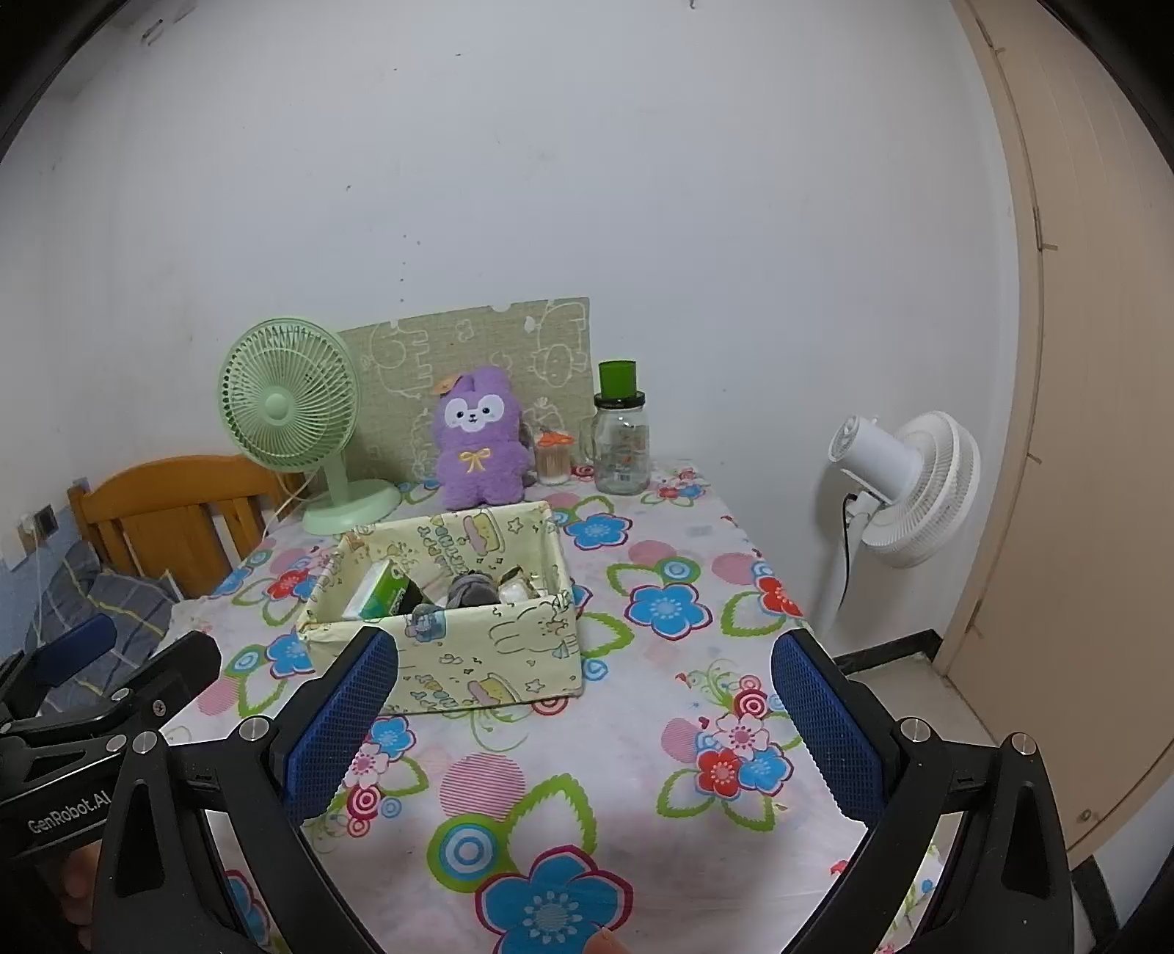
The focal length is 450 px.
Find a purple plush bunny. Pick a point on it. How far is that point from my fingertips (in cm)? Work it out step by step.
Where the fingertips would meet: at (587, 627), depth: about 12.9 cm
Purple plush bunny: at (483, 461), depth: about 63.0 cm
Ahead = object depth - fingertip depth = 63.0 - 12.9 = 50.1 cm
Right of the fingertips: about -14.4 cm
Down from the fingertips: about -9.4 cm
Total distance = sqrt(ahead^2 + right^2 + down^2) = sqrt(50.1^2 + (-14.4)^2 + (-9.4)^2) = 53.0 cm
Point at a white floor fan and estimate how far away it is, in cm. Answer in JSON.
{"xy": [915, 475], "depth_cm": 60.3}
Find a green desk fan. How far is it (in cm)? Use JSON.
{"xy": [287, 389], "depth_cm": 47.3}
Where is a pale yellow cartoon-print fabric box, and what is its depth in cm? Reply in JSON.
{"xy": [478, 657], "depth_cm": 28.7}
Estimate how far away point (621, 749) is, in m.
0.28
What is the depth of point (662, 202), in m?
0.61
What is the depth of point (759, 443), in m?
0.79
